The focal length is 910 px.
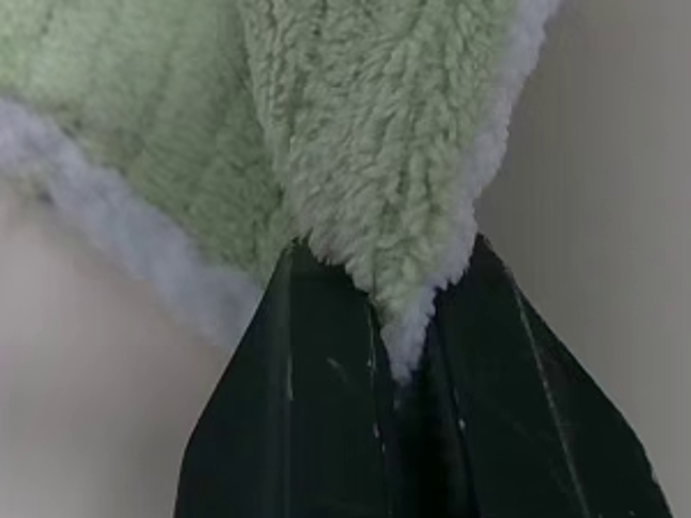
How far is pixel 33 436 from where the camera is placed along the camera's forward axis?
0.126 meters

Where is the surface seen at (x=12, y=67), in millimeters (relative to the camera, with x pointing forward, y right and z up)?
(115, -44, 25)

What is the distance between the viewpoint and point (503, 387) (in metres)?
0.068

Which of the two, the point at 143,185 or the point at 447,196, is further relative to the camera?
the point at 143,185

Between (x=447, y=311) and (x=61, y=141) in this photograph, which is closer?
(x=447, y=311)

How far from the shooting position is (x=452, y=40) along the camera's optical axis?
7.6cm

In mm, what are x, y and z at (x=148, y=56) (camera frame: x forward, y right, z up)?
(109, -24, 25)

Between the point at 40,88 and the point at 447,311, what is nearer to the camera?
the point at 447,311

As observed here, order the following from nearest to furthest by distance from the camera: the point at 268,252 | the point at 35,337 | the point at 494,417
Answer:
the point at 494,417
the point at 268,252
the point at 35,337

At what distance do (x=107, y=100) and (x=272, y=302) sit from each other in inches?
2.00

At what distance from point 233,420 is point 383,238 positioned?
18 mm

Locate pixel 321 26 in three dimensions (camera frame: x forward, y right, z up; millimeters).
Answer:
(80, -2, 21)

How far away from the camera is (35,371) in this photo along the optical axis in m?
0.127

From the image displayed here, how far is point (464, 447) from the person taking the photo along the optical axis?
65 millimetres

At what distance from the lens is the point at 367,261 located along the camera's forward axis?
7.3cm

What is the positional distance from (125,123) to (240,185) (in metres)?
0.019

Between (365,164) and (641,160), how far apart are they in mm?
31

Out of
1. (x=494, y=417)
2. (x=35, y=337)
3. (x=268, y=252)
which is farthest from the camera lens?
(x=35, y=337)

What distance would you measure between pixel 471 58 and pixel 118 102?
51 mm

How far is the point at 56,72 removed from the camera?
113 mm

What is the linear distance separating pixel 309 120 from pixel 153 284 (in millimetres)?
39

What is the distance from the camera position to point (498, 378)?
0.068 meters

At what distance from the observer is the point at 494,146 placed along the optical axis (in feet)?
0.255
